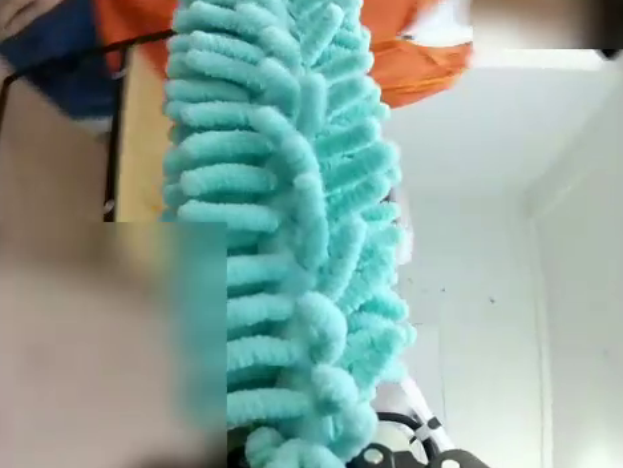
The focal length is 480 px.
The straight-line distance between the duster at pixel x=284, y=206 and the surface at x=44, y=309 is 0.47 m.
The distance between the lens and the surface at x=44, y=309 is 0.47 m.
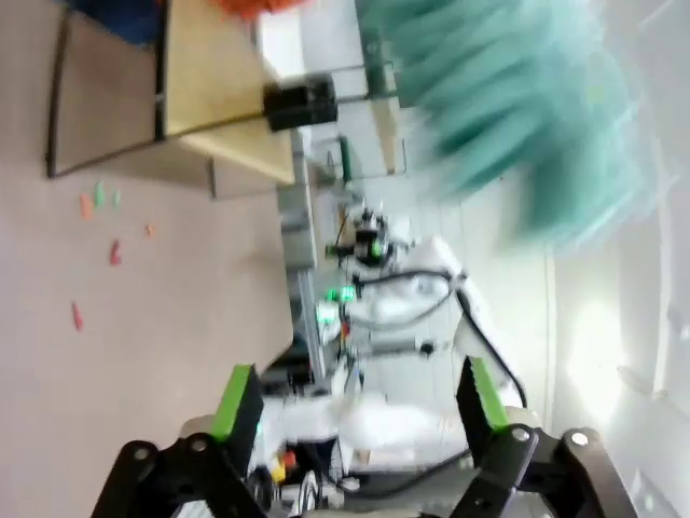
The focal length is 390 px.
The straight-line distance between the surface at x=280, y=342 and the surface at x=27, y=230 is 0.79 m.
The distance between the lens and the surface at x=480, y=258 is 2.89 m.
